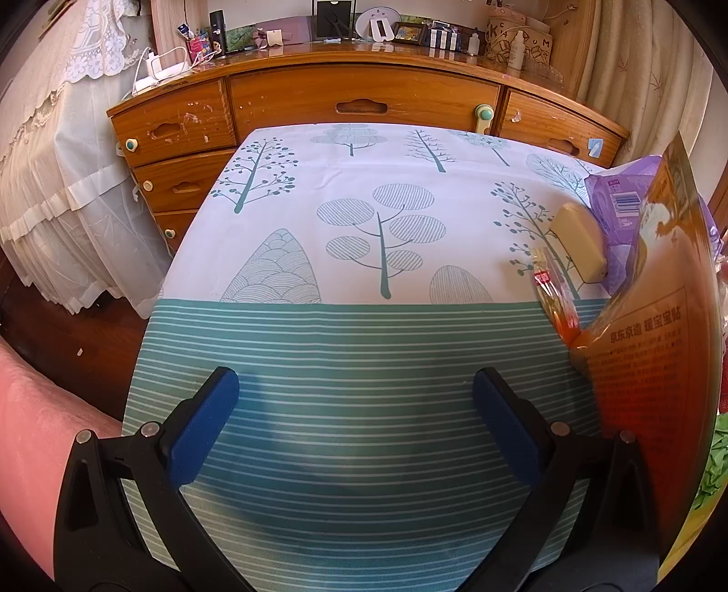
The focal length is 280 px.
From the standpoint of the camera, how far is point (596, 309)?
13.5 cm

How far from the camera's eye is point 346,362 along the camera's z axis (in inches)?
4.76

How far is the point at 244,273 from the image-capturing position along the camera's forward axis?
151 mm

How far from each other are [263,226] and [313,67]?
0.372 metres

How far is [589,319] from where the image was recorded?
0.429 ft

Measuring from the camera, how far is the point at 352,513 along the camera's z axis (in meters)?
0.081

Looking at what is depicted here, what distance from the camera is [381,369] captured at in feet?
0.391

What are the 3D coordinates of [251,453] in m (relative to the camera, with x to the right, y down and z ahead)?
(-0.043, 0.069, 0.095)

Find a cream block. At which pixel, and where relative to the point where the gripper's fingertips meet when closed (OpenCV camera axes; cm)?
(578, 242), offset (15.6, -6.7, 2.1)

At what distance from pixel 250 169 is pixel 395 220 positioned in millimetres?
140

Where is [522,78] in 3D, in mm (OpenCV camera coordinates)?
(296, -369, 330)

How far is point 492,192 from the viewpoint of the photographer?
0.670ft

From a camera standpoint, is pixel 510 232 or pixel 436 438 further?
pixel 510 232

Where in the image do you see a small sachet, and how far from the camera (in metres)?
(555,292), 0.142 metres

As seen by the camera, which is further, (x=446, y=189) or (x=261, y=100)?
(x=261, y=100)

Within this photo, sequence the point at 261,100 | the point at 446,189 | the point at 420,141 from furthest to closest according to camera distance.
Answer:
1. the point at 261,100
2. the point at 420,141
3. the point at 446,189

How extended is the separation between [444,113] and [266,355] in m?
0.482

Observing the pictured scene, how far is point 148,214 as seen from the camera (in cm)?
70.1

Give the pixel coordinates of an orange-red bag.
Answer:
(655, 346)

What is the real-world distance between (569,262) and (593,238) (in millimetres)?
27
